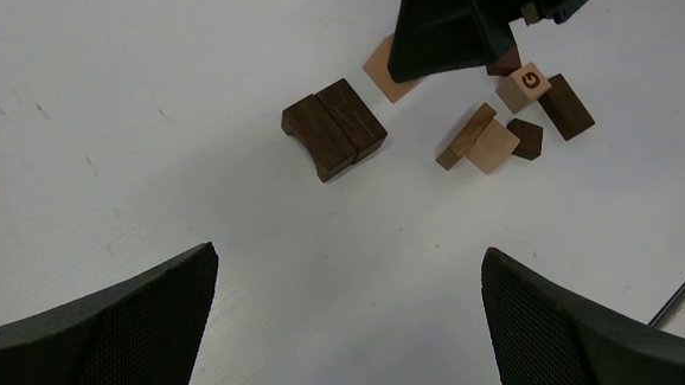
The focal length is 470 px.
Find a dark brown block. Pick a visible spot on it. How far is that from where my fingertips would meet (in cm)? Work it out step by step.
Where the fingertips would meet: pixel (346, 253), depth ~ 14.9 cm
Dark brown block: pixel (564, 109), depth ~ 43.2 cm
Ahead = object depth - fingertip depth = 43.2 - 14.9 = 28.3 cm
Right of the fingertips ~ 19.3 cm
Down from the fingertips ~ -10.1 cm
Distance = sqrt(ahead**2 + right**2 + down**2) = sqrt(28.3**2 + 19.3**2 + (-10.1)**2) = 35.7 cm
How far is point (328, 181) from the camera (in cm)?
37.9
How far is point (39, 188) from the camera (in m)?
0.331
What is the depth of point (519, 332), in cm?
11.0
